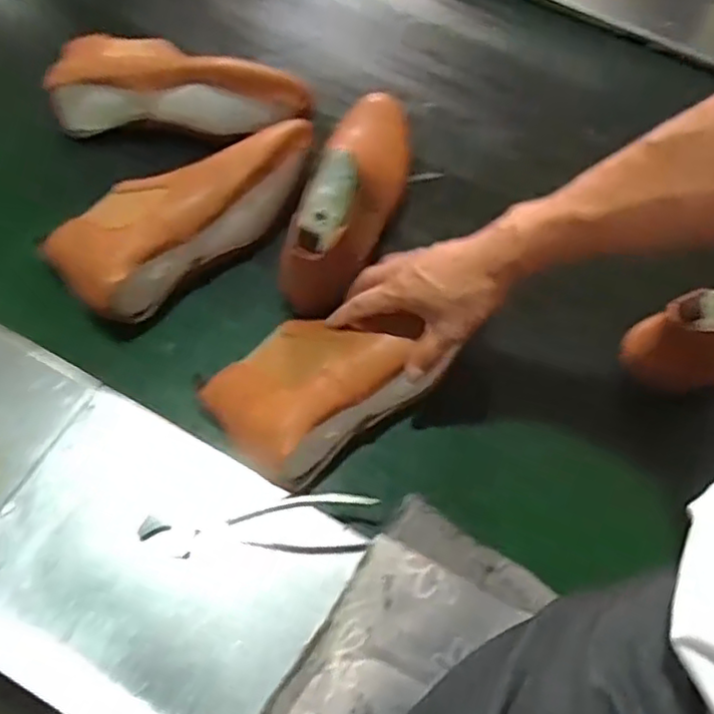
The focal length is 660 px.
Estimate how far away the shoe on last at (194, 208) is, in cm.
68.8
